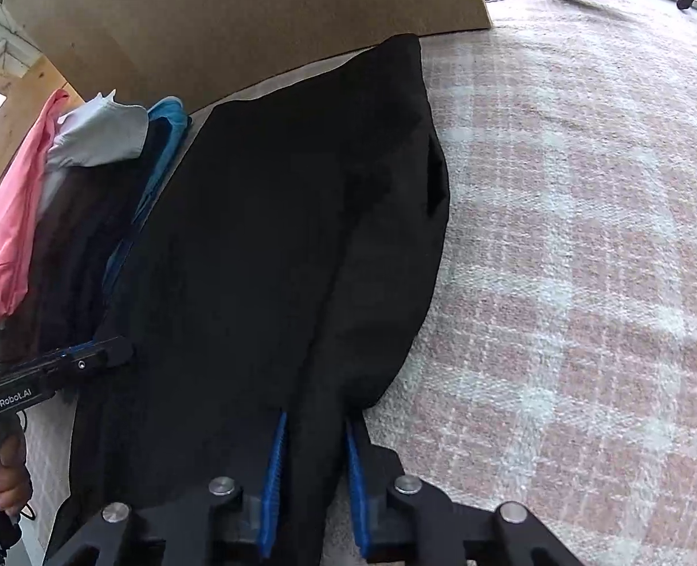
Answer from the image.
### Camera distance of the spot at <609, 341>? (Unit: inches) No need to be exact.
Approx. 4 inches

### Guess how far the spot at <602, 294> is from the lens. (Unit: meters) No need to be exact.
Approx. 0.10 meters

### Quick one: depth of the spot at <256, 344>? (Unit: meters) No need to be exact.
Approx. 0.15 meters

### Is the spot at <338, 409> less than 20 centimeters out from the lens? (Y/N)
Y

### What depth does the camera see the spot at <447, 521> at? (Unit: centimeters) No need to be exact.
Approx. 6 centimeters

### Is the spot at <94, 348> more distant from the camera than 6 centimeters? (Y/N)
Y

